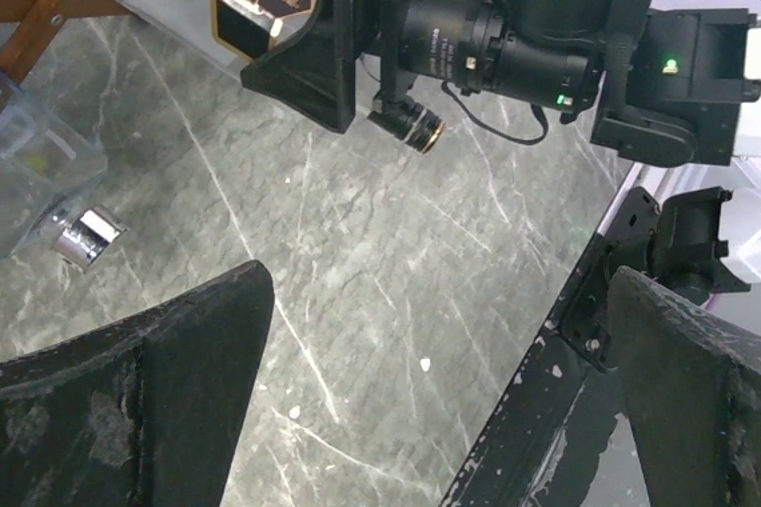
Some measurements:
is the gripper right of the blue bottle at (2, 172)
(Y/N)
Y.
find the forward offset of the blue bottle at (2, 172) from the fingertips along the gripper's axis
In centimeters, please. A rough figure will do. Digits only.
11
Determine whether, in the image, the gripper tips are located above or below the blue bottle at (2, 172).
Below.
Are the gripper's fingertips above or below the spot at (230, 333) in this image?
Above.
